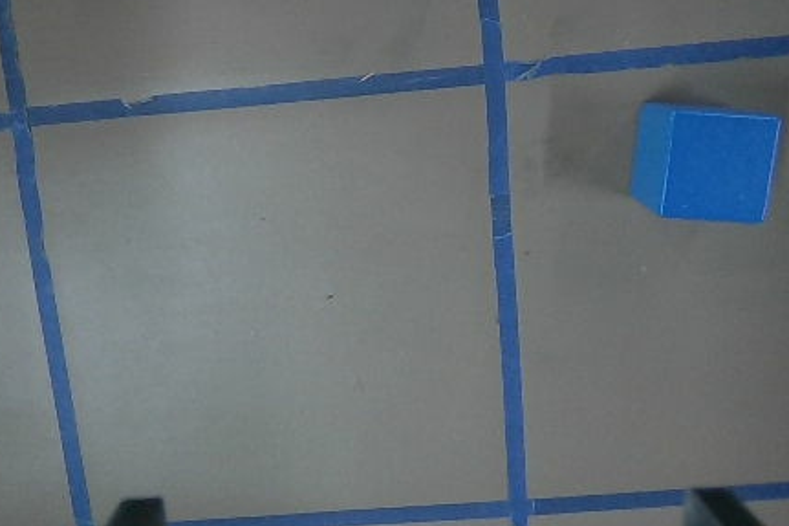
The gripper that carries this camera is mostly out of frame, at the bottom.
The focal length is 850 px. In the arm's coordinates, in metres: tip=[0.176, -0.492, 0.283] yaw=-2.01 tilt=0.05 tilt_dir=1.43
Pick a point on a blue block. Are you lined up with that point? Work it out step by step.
Blue block: at (705, 160)
Where the gripper would land: (405, 247)
Offset right in the picture ≈ 0.135 m
Offset up in the picture ≈ 0.047 m
Picture right, in the arm's axes = (cos(yaw), sin(yaw)) = (cos(-2.01), sin(-2.01)) = (-0.425, -0.905)
Picture up, in the arm's axes = (-sin(yaw), cos(yaw)) = (0.905, -0.425)
Move = offset right * picture right + offset up * picture up = 0.135 * (-0.425, -0.905) + 0.047 * (0.905, -0.425) = (-0.015, -0.142) m
New position = tip + move = (0.176, -0.492) + (-0.015, -0.142) = (0.161, -0.634) m
Distance to move = sqrt((-0.015)^2 + (-0.142)^2) = 0.143 m
Lined up (within 0.02 m)? 0.143 >= 0.02, so no
